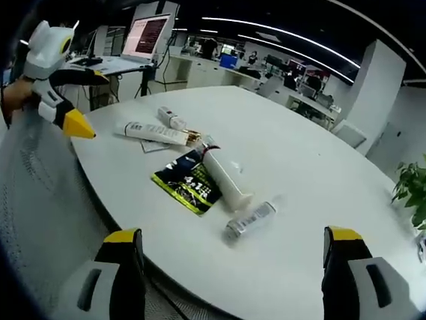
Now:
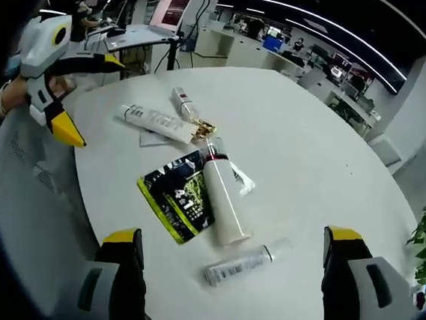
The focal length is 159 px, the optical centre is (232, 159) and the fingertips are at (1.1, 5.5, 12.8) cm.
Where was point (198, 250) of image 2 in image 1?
[215, 217]
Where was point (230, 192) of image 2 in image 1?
[229, 169]
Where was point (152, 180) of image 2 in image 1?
[162, 174]
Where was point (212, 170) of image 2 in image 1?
[210, 158]
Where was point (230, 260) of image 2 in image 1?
[244, 213]
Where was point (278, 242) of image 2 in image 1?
[277, 198]
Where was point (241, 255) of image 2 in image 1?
[250, 212]
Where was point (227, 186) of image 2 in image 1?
[225, 165]
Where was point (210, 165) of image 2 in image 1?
[208, 155]
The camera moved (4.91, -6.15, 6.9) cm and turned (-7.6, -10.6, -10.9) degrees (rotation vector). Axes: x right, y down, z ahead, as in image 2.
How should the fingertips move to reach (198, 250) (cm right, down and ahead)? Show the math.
Same point in image 1: (215, 217)
Lens distortion: too large to triangulate
Estimated depth ≈ 17.9 cm
Right of the camera ≈ -4.4 cm
Down from the camera ≈ 11.8 cm
Offset = (right, down, depth) - fingertips = (-4.4, 11.8, 17.9) - (1.1, 5.5, 12.8) = (-5.5, 6.3, 5.1) cm
If I closed now, would that point be between the fingertips? no
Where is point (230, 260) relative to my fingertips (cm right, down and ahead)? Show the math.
Same point in image 1: (244, 213)
Lens distortion: too large to triangulate
Estimated depth ≈ 15.9 cm
Right of the camera ≈ -0.3 cm
Down from the camera ≈ 11.8 cm
Offset = (right, down, depth) - fingertips = (-0.3, 11.8, 15.9) - (1.1, 5.5, 12.8) = (-1.4, 6.3, 3.1) cm
If I closed now, would that point be between the fingertips? no
